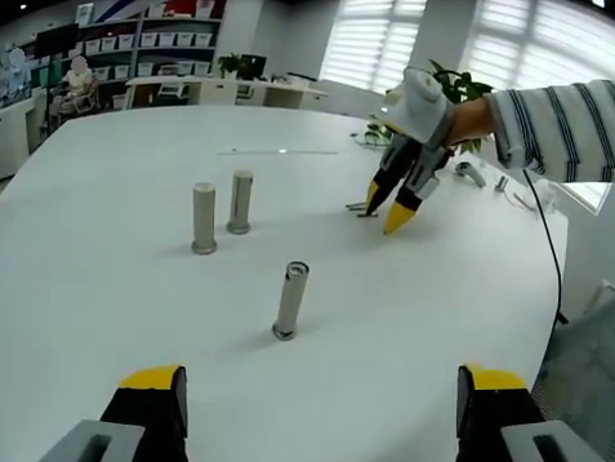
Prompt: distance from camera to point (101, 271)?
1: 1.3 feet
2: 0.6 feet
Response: 2

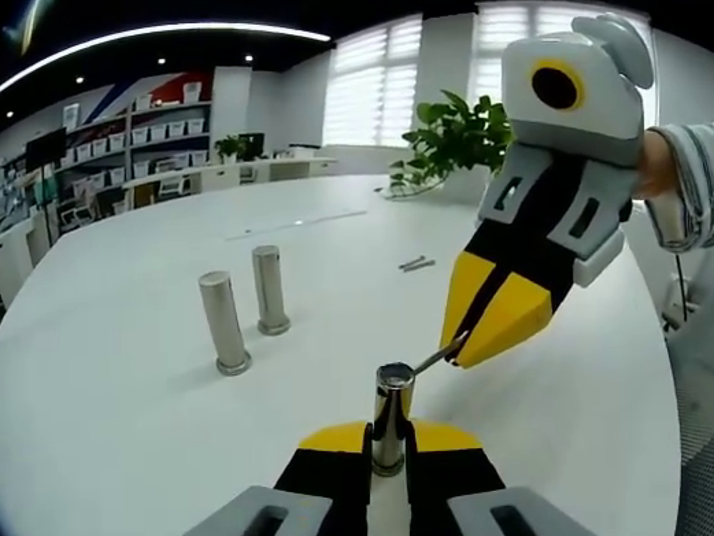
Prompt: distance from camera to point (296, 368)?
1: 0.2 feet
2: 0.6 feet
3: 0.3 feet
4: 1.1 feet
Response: 2

